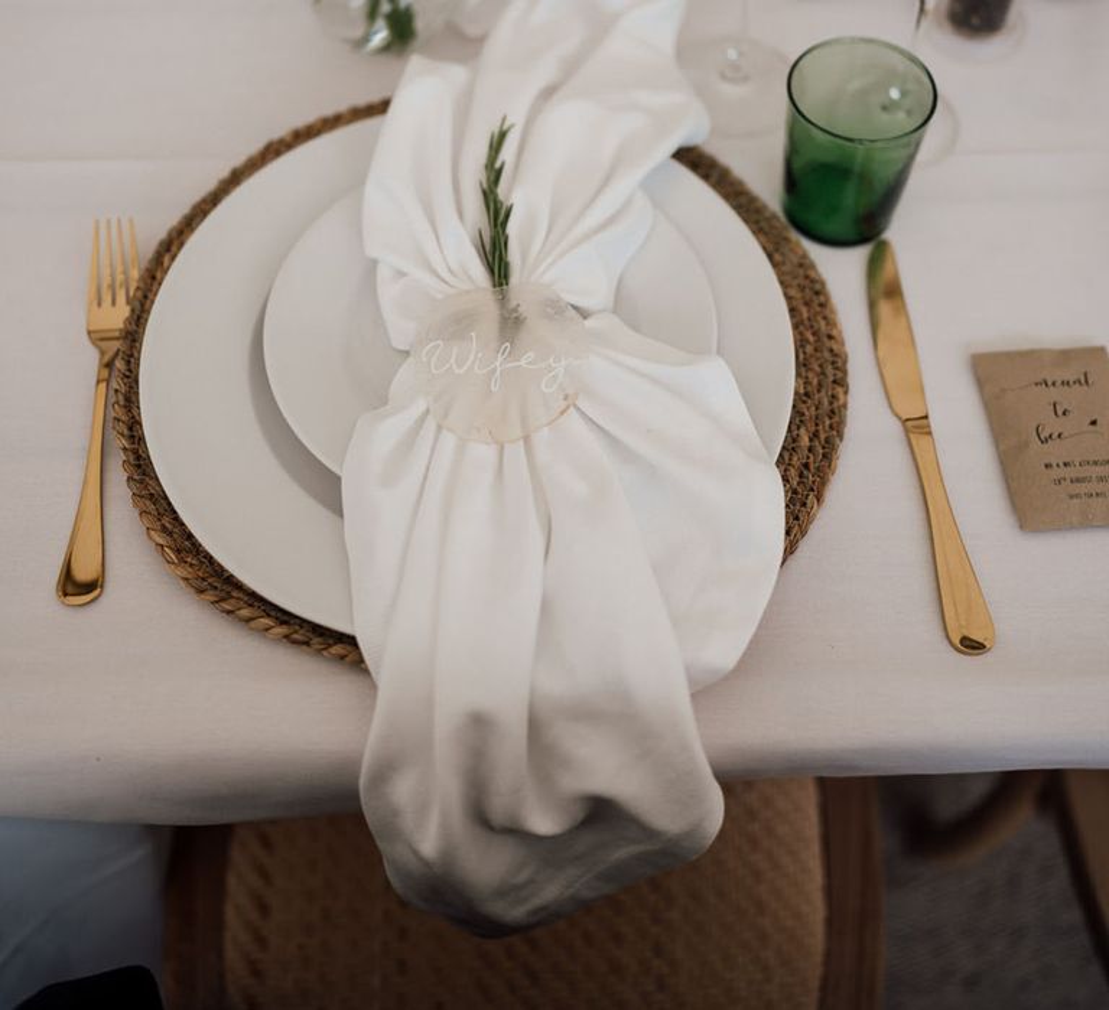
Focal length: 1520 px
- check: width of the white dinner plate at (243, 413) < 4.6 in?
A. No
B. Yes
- A
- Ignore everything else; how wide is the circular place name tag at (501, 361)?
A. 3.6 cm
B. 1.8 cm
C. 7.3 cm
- C
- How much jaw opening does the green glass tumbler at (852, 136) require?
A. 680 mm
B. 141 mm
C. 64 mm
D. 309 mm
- C
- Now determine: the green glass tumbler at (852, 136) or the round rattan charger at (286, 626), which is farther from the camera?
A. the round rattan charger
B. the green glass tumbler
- B
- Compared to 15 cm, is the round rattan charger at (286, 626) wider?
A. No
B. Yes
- B
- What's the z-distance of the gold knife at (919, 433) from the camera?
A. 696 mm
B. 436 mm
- A
